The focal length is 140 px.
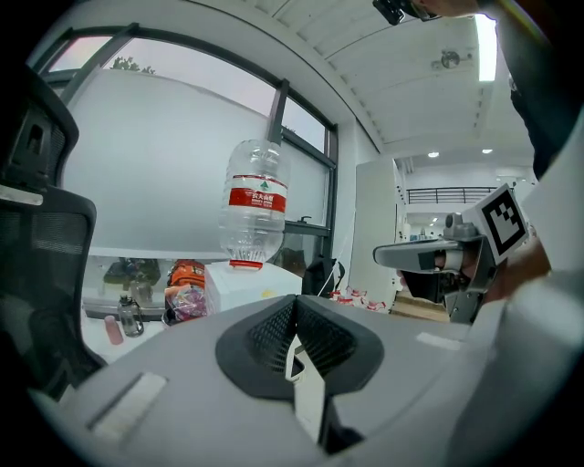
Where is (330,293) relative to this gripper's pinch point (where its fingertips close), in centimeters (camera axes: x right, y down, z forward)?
(29.2, 46.0, 95.1)

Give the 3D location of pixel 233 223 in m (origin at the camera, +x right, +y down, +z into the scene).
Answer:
(-0.184, -0.023, 0.392)

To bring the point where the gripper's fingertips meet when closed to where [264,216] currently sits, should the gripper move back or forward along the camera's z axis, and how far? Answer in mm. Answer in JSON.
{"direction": "forward", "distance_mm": 297}

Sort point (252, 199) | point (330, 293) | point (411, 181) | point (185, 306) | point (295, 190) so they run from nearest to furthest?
point (252, 199), point (185, 306), point (330, 293), point (295, 190), point (411, 181)

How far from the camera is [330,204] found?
4.930 feet

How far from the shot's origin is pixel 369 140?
1754mm

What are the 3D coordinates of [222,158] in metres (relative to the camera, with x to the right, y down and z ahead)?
(-0.477, -0.485, 0.784)

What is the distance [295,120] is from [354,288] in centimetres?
182.6

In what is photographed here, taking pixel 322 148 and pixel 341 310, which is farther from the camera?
pixel 322 148

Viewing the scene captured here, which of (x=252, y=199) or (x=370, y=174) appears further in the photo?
(x=370, y=174)

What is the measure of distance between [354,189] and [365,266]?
0.806 meters

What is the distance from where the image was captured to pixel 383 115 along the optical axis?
142.1cm

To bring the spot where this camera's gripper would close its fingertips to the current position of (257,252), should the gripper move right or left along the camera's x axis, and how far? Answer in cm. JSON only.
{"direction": "left", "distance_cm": 12.0}

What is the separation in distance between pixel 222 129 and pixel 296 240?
1.157m

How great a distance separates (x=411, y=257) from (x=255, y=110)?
1340 millimetres

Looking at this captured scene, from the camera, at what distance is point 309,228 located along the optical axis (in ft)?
4.312

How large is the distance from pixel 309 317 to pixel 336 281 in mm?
1188

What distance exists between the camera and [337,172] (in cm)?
152.3

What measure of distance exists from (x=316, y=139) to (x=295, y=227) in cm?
112.1

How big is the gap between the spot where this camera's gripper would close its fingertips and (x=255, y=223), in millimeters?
322

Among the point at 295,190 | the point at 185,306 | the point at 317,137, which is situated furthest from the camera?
the point at 317,137

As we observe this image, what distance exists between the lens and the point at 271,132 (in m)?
0.941

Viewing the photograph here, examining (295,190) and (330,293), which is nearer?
(330,293)

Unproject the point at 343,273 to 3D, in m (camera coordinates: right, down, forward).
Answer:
(0.452, 0.386, 1.198)

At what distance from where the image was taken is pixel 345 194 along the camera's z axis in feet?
4.725

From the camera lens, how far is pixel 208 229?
0.779 meters

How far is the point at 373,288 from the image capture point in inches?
44.19
